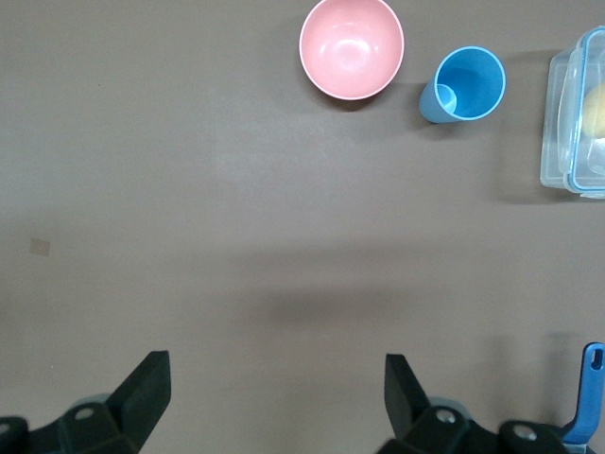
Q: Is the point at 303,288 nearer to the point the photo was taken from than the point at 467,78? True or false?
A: false
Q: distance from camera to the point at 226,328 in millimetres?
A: ~572 millimeters
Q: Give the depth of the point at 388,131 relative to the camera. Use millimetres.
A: ~535 millimeters
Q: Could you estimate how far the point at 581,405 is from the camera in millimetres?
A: ~491 millimeters
